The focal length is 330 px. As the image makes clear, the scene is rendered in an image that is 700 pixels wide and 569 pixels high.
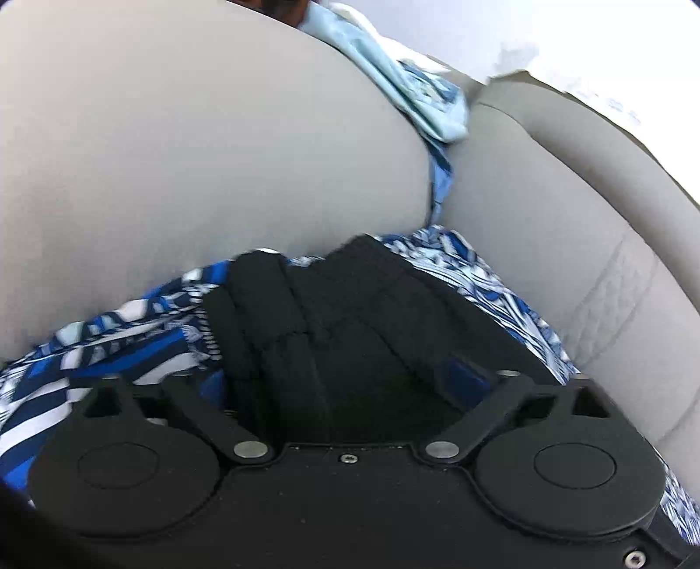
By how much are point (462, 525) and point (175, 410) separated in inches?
2.90

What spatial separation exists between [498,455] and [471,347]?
0.480ft

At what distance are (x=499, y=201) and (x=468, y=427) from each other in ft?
1.474

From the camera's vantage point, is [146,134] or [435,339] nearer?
[146,134]

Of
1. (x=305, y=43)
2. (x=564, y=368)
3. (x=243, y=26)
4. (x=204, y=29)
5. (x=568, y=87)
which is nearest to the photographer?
(x=204, y=29)

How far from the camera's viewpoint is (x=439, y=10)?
699 millimetres

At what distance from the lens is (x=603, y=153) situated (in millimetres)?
383

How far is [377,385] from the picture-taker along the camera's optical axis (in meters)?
0.147

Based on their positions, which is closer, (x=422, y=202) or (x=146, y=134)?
(x=146, y=134)

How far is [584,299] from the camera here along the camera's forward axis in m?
0.389

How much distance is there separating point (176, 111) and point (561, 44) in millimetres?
798

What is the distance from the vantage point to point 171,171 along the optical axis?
0.433 feet

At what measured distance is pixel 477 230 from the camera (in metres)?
0.460

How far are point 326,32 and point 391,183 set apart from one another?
0.247 m

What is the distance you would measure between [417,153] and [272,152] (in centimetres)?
26.7

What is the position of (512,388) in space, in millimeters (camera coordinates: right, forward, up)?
(48, 84, -34)

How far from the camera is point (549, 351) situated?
35.7 centimetres

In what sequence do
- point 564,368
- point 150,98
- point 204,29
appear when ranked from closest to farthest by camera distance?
1. point 150,98
2. point 204,29
3. point 564,368

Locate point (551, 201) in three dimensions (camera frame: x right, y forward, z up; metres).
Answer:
(0.304, 0.414, 0.110)

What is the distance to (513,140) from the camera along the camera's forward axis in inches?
17.47

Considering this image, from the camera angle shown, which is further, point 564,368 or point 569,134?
point 569,134

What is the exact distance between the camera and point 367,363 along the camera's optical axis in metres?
0.154

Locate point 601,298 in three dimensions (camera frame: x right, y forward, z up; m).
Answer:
(0.374, 0.377, -0.035)
